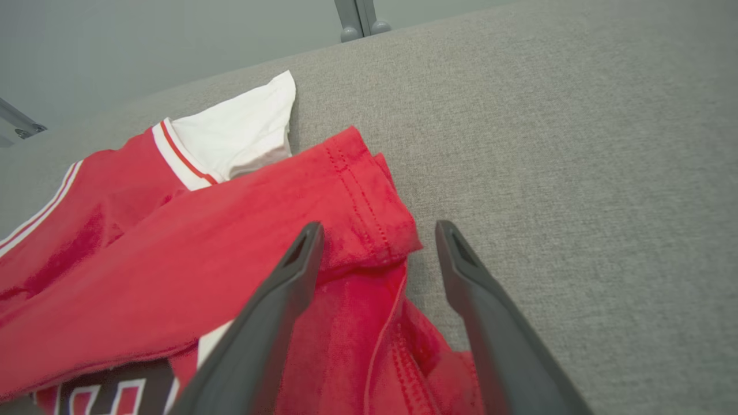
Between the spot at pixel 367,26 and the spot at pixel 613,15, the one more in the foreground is the spot at pixel 613,15.
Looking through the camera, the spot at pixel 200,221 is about 0.14 meters away.
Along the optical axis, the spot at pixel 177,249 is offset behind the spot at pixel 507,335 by 0.07 meters.
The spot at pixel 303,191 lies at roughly 0.14 meters from the camera.
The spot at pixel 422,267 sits 0.14 meters from the camera.
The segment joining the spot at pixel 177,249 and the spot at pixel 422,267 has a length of 0.12 meters.
